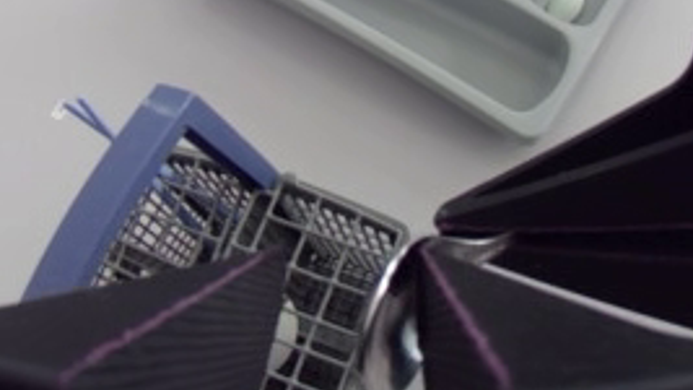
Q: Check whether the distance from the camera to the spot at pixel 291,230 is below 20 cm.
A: No.
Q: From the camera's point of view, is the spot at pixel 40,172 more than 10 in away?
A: Yes.
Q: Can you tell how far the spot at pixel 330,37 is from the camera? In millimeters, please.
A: 442 mm.
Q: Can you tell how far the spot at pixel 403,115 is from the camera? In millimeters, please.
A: 406 mm.
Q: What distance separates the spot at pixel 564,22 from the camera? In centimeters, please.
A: 40.3 cm.
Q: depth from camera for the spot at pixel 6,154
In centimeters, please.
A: 46.2 cm.
